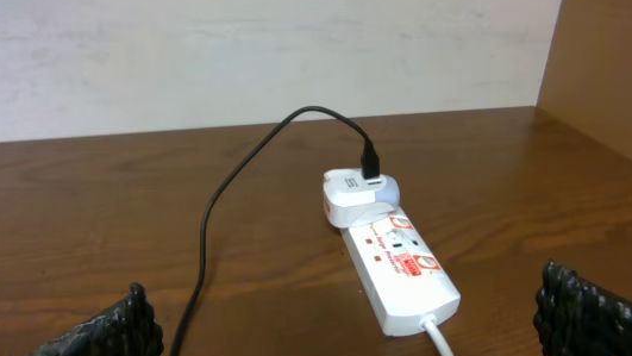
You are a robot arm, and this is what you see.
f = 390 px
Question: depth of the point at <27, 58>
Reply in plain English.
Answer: 516 millimeters.

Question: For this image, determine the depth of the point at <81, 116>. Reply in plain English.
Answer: Its depth is about 564 millimeters.

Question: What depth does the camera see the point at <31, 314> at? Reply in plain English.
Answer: Roughly 302 millimeters from the viewpoint.

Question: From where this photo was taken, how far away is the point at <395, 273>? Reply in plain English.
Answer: I'd estimate 301 millimeters.

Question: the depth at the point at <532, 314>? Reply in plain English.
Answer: About 296 millimeters.

